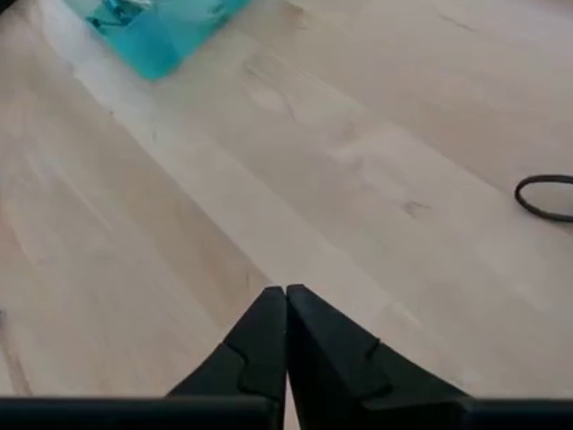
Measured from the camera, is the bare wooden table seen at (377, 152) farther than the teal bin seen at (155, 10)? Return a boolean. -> false
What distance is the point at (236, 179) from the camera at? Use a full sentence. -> In camera coordinates, the point at (236, 179) has a depth of 353 mm.
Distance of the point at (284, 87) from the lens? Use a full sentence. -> The range from the camera to the point at (284, 87) is 381 mm.
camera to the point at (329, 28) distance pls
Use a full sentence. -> The z-distance from the camera to the point at (329, 28) is 395 mm.
